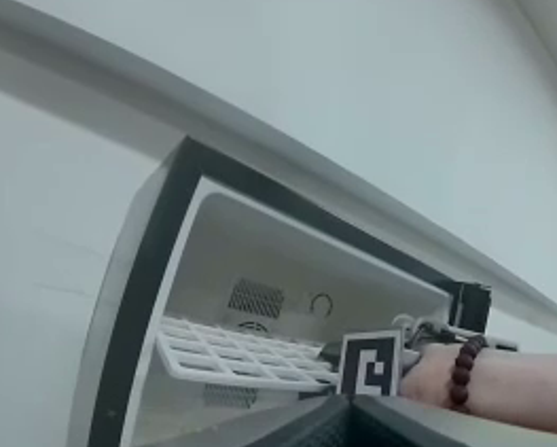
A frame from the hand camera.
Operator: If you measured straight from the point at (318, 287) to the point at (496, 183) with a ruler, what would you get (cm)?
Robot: 104.8 cm
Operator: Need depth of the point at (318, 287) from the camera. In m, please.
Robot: 0.509 m
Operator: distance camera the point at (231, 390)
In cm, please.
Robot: 44.6 cm
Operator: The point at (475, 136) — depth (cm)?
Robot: 105.9 cm
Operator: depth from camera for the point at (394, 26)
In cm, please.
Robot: 91.9 cm
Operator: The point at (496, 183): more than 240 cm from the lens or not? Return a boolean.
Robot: False
